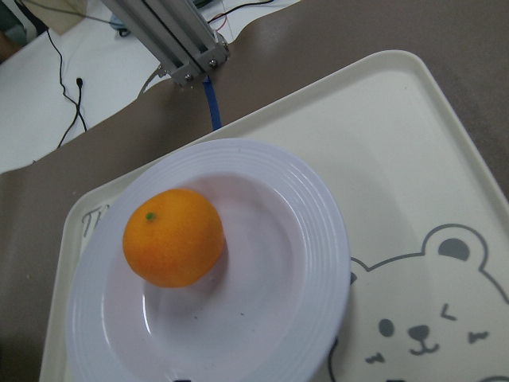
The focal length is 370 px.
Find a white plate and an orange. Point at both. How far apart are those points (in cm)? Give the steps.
White plate: at (260, 320), depth ~ 24.5 cm
Orange: at (173, 236), depth ~ 23.5 cm
Offset in the image plane ~ 8.0 cm
Depth offset = 24.5 - 23.5 = 1.0 cm
Distance = sqrt(offset in the image plane**2 + depth offset**2) = sqrt(8.0**2 + 1.0**2) = 8.1 cm
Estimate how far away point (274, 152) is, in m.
0.264
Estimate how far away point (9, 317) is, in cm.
39.1
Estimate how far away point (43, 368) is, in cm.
31.9
